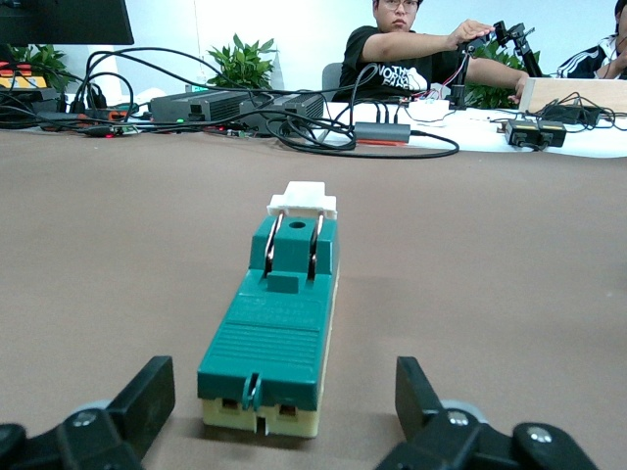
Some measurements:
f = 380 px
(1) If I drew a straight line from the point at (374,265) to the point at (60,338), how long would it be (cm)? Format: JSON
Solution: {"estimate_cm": 18.6}
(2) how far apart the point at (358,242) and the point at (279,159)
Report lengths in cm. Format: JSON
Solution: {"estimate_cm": 26.5}
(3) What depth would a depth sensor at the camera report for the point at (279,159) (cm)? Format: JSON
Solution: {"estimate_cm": 52.0}
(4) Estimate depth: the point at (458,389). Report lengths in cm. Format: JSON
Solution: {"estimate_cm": 16.5}
